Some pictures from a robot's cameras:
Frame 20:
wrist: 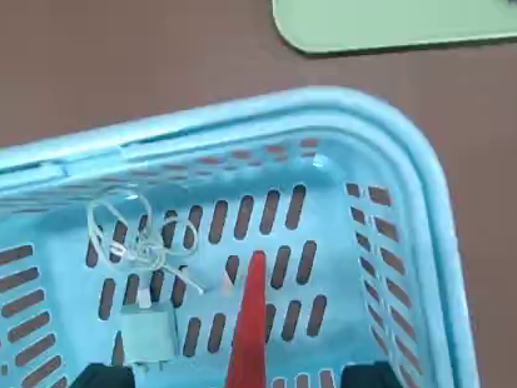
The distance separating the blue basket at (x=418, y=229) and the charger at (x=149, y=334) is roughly 10.1 in.
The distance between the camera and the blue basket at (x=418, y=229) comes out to 8.7 in.
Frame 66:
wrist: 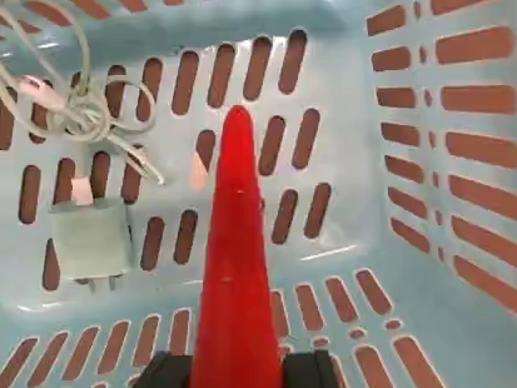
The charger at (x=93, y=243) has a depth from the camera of 11.2 in.
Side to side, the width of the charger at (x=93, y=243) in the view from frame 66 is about 1.7 in.
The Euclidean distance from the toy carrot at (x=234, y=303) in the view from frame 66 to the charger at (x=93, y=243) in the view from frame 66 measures 6.9 in.
